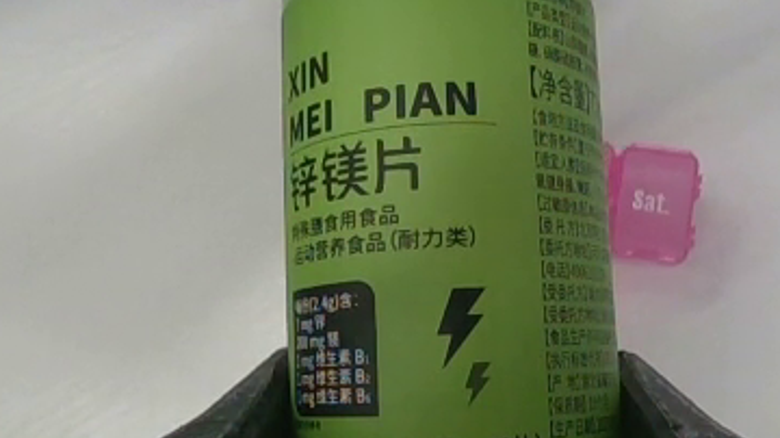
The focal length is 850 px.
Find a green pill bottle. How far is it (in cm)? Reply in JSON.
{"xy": [438, 200], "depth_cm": 10.9}
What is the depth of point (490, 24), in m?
0.113
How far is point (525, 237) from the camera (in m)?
0.110
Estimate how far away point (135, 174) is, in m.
0.344
